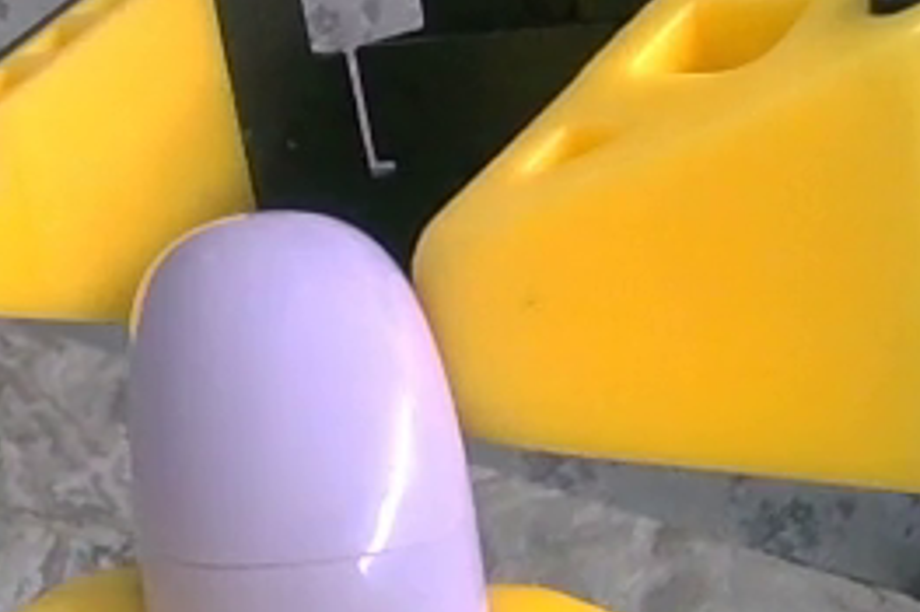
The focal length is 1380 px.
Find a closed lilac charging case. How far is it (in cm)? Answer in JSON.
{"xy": [299, 543], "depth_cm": 7.4}
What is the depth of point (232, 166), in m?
0.20
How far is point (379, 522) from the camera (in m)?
0.07
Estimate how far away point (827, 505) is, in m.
0.69
